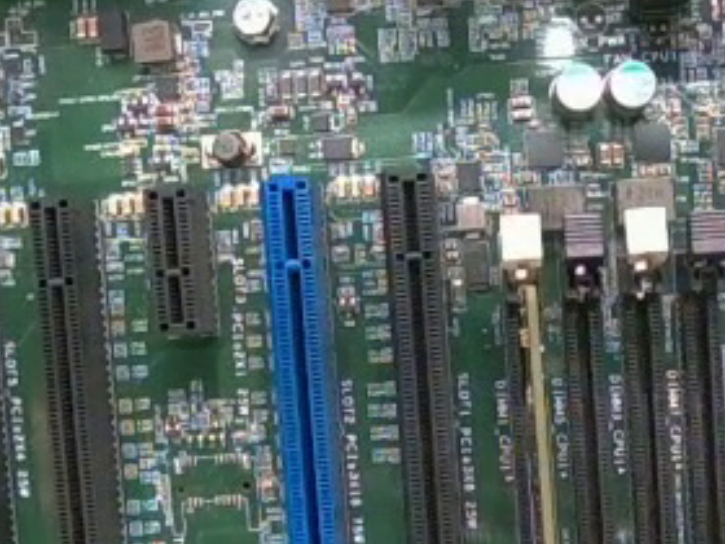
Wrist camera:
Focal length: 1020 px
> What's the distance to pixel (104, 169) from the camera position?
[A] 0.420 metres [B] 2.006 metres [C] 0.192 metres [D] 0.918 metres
[C]
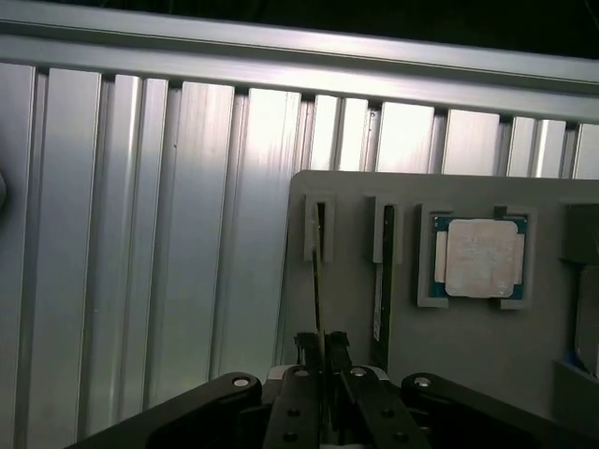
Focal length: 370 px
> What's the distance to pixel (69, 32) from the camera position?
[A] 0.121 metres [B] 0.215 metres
[B]
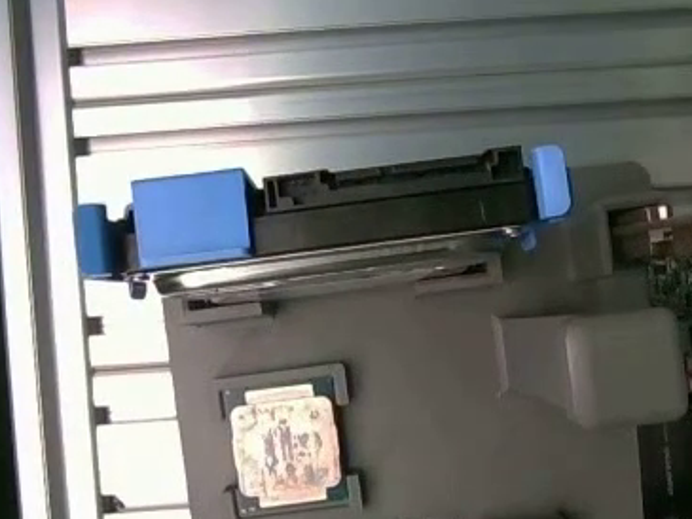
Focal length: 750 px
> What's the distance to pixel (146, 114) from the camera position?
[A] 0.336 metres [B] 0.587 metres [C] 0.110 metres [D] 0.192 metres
[A]
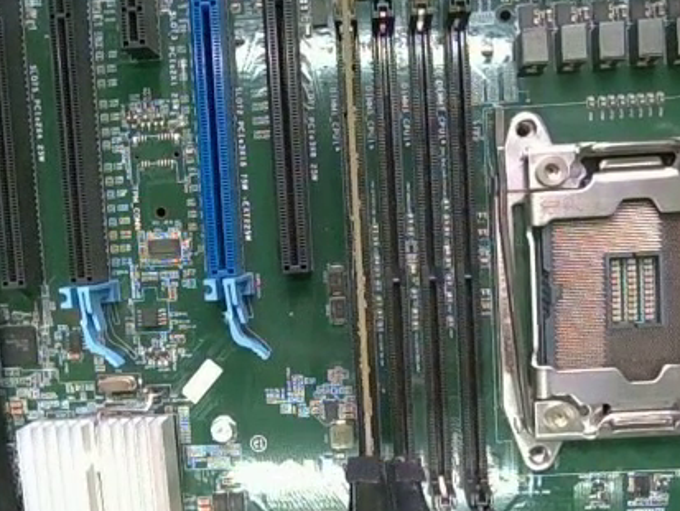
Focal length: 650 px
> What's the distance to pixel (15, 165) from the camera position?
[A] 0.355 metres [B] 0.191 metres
[B]
